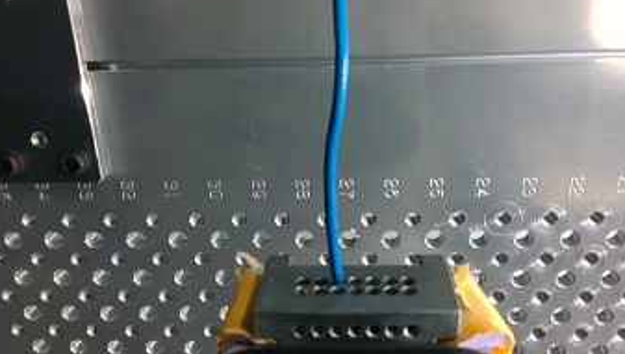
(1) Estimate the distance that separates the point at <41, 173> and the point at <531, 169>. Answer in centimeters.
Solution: 21.5 cm.
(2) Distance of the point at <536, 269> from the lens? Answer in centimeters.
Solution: 25.1 cm.
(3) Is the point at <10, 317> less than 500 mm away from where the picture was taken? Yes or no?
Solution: Yes.
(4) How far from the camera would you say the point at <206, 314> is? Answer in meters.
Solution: 0.277 m.
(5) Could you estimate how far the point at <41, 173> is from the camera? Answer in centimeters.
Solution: 25.7 cm.
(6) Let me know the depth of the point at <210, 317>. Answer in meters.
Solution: 0.277 m.
